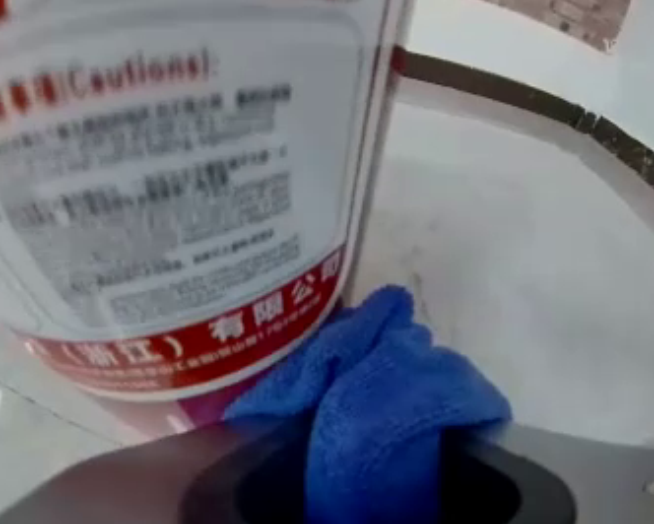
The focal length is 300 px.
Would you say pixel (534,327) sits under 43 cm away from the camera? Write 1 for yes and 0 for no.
1
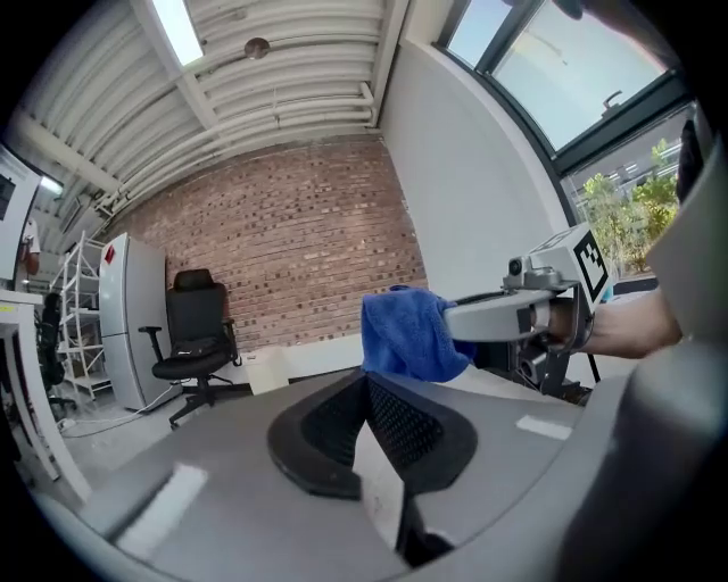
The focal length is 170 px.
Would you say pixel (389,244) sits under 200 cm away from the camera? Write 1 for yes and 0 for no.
1
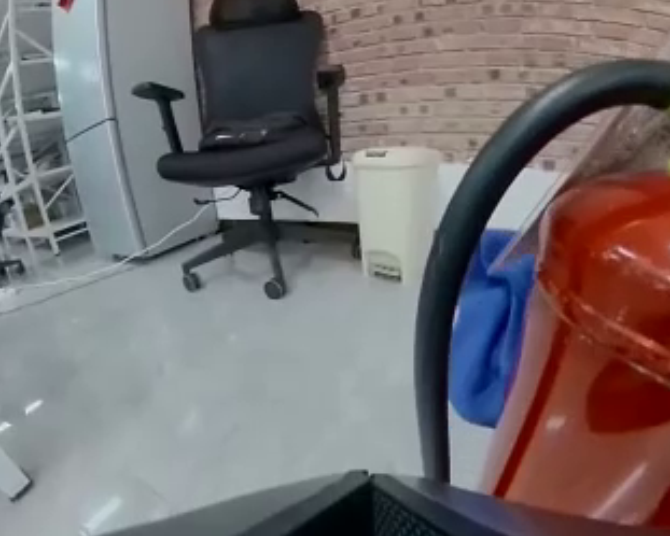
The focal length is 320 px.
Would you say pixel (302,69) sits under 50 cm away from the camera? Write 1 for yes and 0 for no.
0
